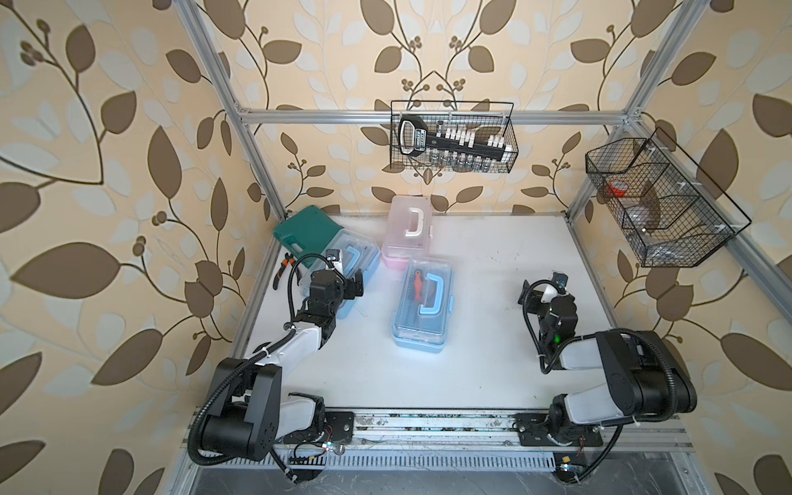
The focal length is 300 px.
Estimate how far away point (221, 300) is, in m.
0.888
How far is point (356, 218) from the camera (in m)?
1.220
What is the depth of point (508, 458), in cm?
71.6
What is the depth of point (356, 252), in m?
0.958
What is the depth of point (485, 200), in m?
1.210
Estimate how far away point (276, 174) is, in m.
1.121
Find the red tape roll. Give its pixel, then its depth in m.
(616, 188), 0.823 m
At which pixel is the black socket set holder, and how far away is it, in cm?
(445, 147), 87.2 cm
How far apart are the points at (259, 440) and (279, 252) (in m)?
0.806
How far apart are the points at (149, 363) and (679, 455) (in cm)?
122.1
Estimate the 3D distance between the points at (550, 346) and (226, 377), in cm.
65.7
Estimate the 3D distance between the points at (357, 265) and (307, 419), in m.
0.432
